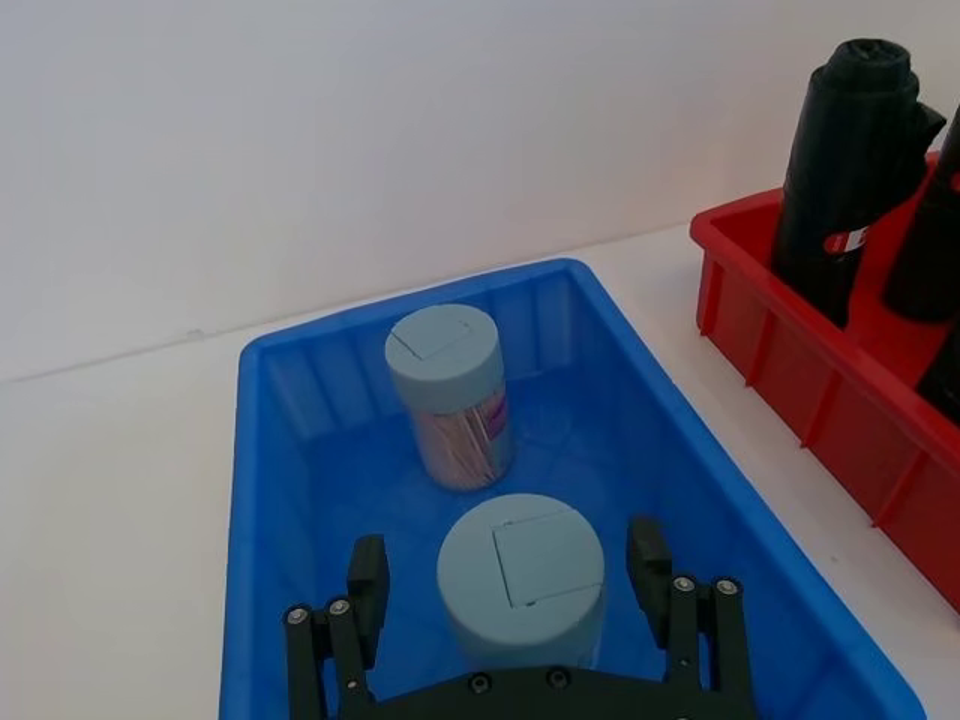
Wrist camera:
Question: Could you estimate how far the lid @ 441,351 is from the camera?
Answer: approximately 24.2 cm

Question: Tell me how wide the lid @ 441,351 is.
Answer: approximately 4.4 cm

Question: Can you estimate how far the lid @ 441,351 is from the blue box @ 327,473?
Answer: approximately 10.8 cm

